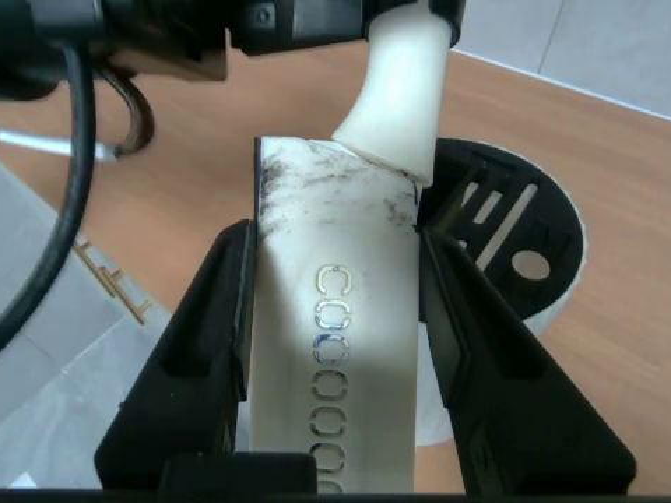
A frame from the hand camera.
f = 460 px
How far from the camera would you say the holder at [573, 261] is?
about 26.2 cm
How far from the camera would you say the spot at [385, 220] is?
about 13.1 cm
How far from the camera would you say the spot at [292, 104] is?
about 72.0 cm
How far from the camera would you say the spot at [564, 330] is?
about 45.7 cm
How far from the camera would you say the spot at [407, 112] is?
about 13.8 cm
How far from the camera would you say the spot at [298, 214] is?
about 13.0 cm
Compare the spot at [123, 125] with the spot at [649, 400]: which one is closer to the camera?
the spot at [649, 400]
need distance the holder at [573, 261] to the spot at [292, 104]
about 55.3 cm
